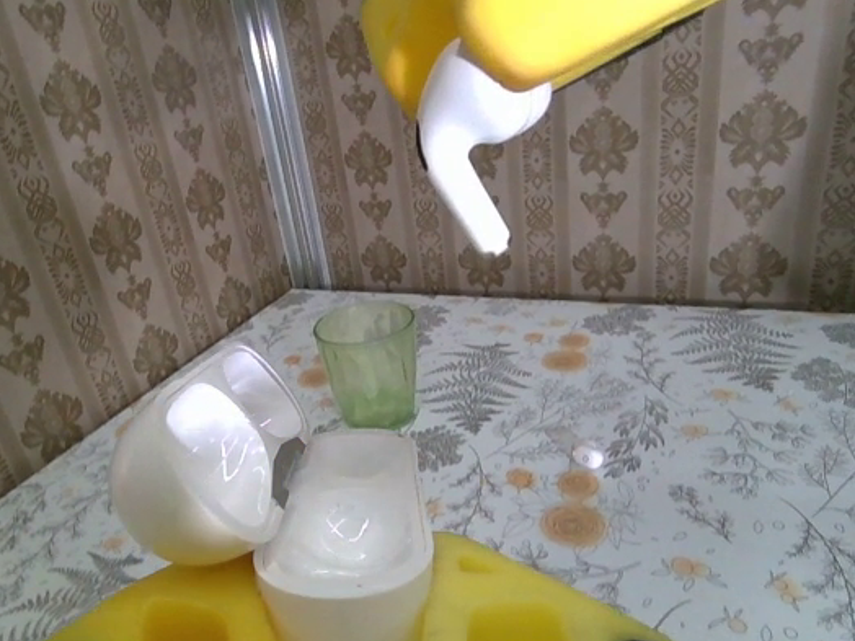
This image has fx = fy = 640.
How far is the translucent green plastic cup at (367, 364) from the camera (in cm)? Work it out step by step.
Real size ≈ 7.3 cm
Endpoints: (325, 364), (415, 364)
Size in pixels = 415 − 325 = 90 px
Distance = focal length × real size / size in pixels = 640 × 7.3 / 90 = 51.9 cm
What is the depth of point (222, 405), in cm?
7.9
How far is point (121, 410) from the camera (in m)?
0.672
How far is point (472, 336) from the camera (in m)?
0.664
